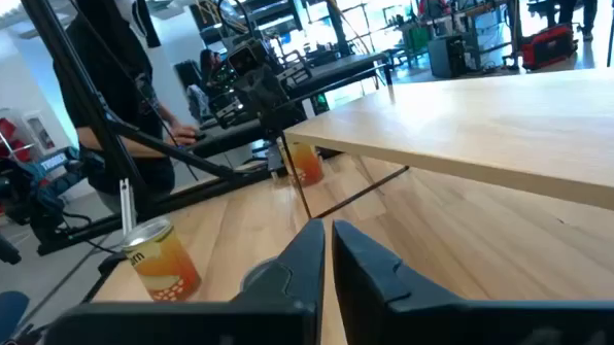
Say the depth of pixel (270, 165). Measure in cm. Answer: around 74 centimeters
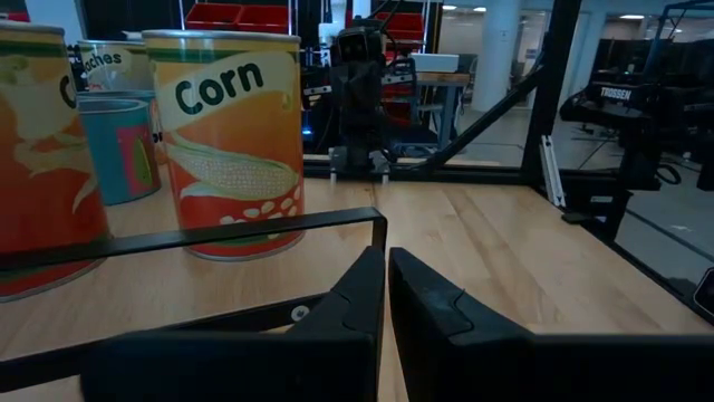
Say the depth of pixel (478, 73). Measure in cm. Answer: around 466 centimeters
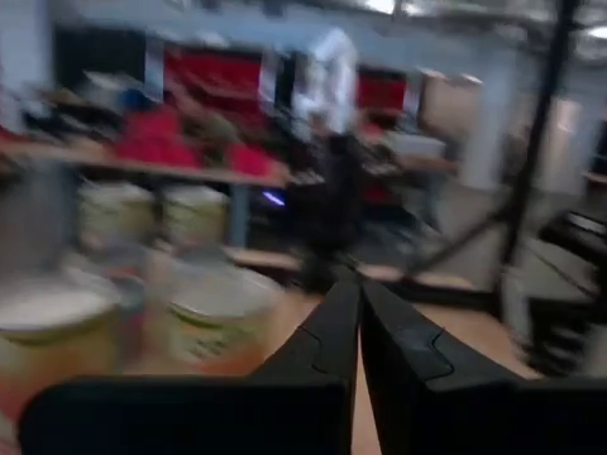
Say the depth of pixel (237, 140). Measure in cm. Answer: around 255 centimeters
